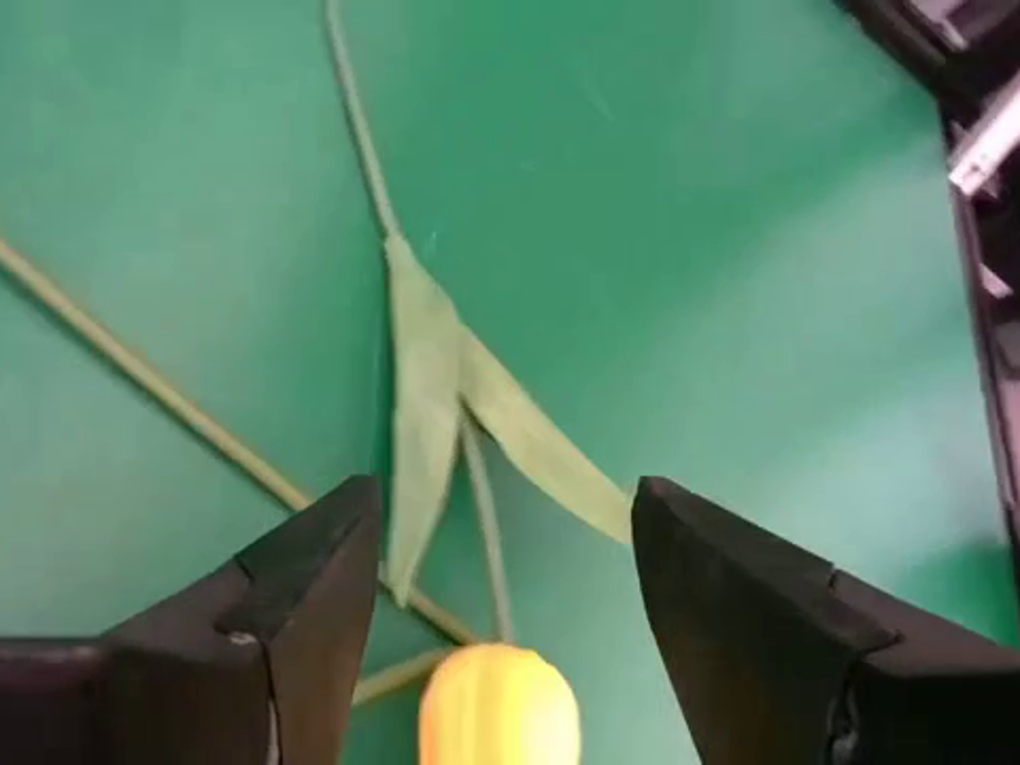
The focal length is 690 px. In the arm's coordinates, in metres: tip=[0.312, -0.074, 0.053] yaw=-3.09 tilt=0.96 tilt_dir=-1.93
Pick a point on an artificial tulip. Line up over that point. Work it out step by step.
Artificial tulip: at (487, 710)
Spot straight below the gripper: (346, 580)
Gap right in the picture ≈ 0.021 m
Gap up in the picture ≈ -0.027 m
Picture right, in the arm's axes = (cos(yaw), sin(yaw)) = (cos(-3.09), sin(-3.09)) = (-0.999, -0.052)
Picture up, in the arm's axes = (-sin(yaw), cos(yaw)) = (0.052, -0.999)
Move = gap right × picture right + gap up × picture up = 0.021 × (-0.999, -0.052) + (-0.027) × (0.052, -0.999) = (-0.022, 0.026) m
Target = tip + move = (0.312, -0.074) + (-0.022, 0.026) = (0.290, -0.048) m
Distance to move = √((-0.022)² + 0.026²) = 0.034 m
Lined up already (within 0.02 m)? 0.034 ≥ 0.02, so no
